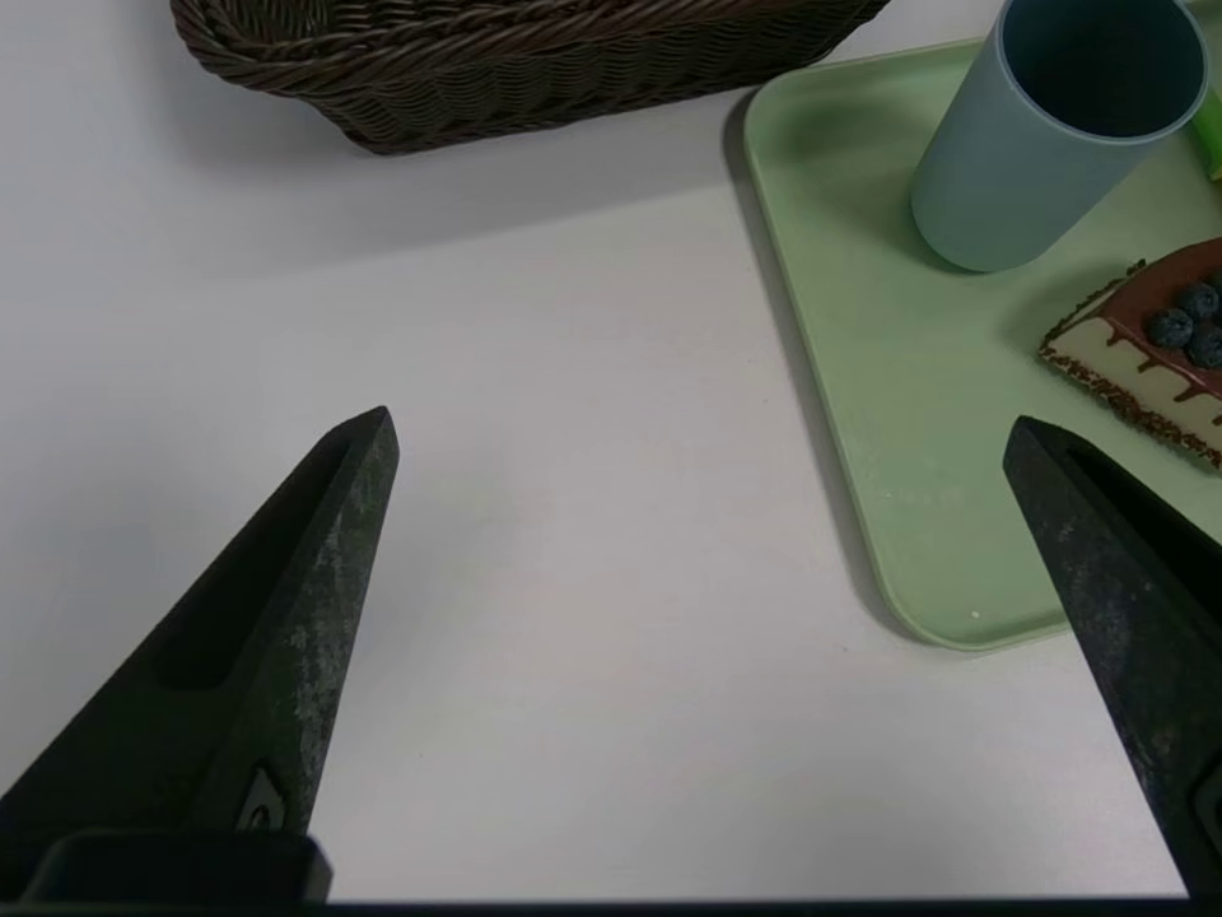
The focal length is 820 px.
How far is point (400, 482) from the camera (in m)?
0.335
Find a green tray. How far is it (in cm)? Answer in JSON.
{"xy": [923, 333], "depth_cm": 35.6}
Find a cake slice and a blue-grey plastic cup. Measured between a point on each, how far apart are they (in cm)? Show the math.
Cake slice: pixel (1161, 341), depth ≈ 30.4 cm
Blue-grey plastic cup: pixel (1087, 80), depth ≈ 31.2 cm
Offset across the image ≈ 10.4 cm
Depth offset = 31.2 − 30.4 = 0.8 cm
Distance = √(offset across the image² + depth offset²) = √(10.4² + 0.8²) = 10.4 cm
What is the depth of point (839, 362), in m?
0.351
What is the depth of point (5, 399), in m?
0.342
